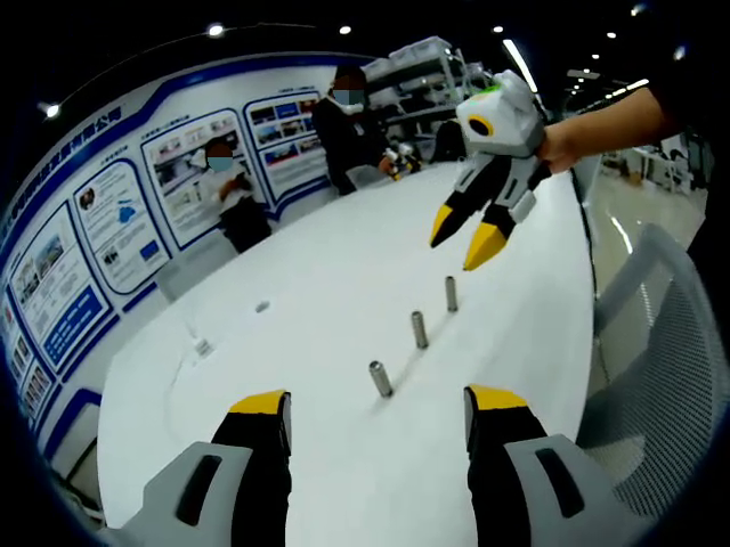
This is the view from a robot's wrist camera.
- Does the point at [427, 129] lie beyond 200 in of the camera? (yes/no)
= no
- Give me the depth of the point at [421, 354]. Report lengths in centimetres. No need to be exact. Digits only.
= 30
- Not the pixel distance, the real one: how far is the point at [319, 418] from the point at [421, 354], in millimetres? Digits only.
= 154
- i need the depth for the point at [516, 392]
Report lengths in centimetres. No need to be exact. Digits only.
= 21
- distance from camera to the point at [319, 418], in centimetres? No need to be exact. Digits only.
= 26
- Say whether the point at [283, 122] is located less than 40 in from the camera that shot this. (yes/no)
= no
